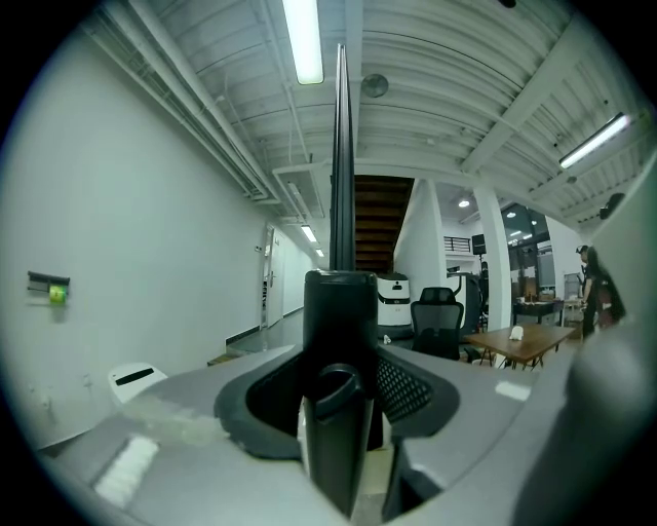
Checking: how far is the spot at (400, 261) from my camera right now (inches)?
111.8 inches
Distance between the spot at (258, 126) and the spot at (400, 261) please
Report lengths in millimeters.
3061 millimeters
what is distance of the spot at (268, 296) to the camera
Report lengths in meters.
2.902 meters
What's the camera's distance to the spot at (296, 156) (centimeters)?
183.1 centimeters
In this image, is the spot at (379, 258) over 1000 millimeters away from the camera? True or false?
true
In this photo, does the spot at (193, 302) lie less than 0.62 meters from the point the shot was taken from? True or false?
false
